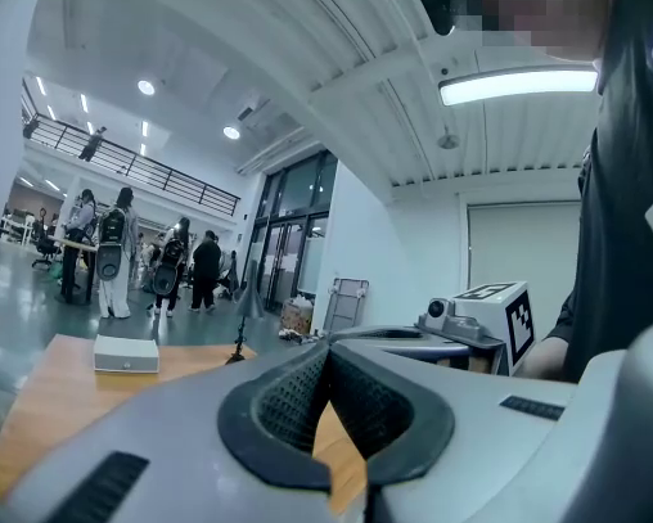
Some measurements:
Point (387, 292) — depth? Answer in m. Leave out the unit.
2.700
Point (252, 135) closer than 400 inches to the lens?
Yes.
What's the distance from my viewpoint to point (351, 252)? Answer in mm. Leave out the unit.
3174
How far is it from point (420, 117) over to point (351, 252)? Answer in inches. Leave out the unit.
84.7
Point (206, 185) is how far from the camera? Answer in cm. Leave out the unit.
497.4
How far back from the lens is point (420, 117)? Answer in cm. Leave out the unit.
152.4
